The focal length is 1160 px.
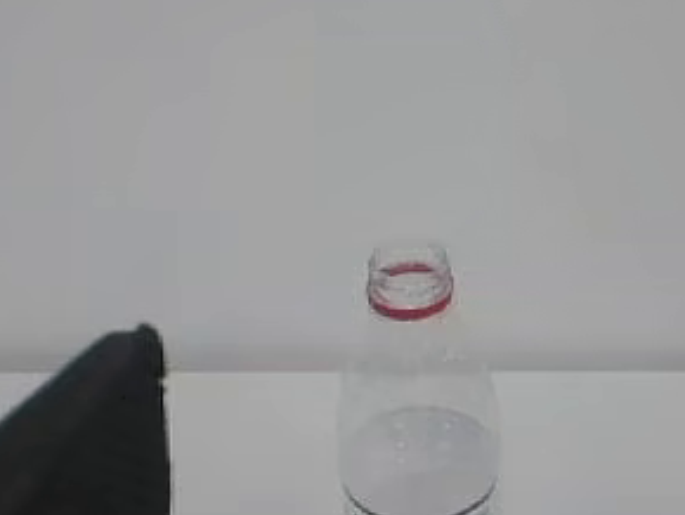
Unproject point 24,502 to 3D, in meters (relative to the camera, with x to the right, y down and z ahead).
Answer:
(-0.022, 0.017, 0.089)

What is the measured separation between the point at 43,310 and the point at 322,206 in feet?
0.63

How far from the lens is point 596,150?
24.53 inches

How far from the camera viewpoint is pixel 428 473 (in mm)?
434

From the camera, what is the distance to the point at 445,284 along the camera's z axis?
1.359ft

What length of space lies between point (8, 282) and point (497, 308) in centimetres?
29.2

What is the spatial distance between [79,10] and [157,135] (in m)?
0.08

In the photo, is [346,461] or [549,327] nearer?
[346,461]

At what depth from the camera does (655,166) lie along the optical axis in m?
0.62

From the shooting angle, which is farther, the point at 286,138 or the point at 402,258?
the point at 286,138

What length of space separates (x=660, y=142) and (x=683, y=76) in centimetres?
4.2

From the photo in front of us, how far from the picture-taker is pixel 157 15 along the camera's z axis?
610 mm

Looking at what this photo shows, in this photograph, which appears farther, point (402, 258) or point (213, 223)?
point (213, 223)

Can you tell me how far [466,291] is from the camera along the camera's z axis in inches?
27.16

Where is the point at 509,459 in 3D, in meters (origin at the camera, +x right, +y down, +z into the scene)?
(0.091, 0.109, 0.641)

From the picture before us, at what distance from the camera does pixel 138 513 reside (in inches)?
4.41

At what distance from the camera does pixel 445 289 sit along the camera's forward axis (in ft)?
1.35

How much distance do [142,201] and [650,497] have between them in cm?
32.4

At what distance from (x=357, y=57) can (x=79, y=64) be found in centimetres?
15.0

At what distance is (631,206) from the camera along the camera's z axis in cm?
64.1

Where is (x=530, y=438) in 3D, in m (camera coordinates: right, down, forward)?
(0.105, 0.100, 0.654)
